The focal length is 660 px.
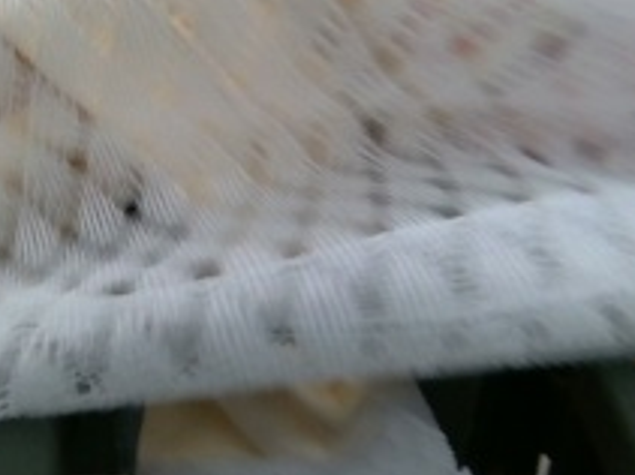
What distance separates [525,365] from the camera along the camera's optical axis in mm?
77

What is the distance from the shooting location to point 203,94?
83 millimetres

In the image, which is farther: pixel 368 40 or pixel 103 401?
pixel 368 40

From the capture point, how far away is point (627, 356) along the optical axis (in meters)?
0.077

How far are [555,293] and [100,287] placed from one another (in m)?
0.051

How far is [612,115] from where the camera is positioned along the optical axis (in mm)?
94

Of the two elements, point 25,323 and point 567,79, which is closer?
point 25,323

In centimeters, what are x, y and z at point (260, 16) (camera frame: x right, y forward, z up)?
(-0.8, 8.5, 2.9)

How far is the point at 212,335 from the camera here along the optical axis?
0.070 metres

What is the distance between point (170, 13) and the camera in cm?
8.2

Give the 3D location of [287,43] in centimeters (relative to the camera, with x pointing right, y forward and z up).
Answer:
(-0.4, 8.6, 2.6)

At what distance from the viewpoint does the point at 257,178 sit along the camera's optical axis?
8.3 centimetres

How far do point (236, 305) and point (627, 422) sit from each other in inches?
1.57

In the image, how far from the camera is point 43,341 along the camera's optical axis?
6.7 centimetres

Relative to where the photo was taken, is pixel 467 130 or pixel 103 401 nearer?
pixel 103 401

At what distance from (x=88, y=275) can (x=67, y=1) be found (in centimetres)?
3.5

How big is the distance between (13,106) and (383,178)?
0.049 metres

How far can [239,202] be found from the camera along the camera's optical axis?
3.21 inches

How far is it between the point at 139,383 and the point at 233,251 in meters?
0.019

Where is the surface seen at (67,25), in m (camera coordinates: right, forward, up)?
(-0.032, 0.079, 0.027)

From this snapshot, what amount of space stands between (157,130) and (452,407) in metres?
0.051
